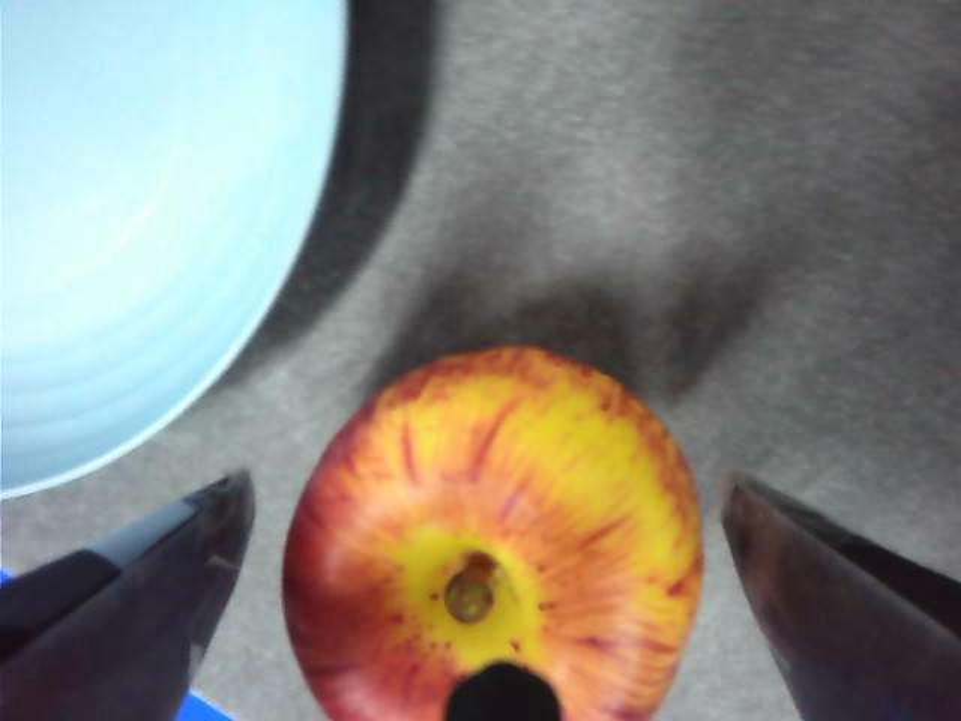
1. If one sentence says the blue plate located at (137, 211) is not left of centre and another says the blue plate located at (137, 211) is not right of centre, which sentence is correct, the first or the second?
the second
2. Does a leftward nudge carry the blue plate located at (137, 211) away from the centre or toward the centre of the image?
away from the centre
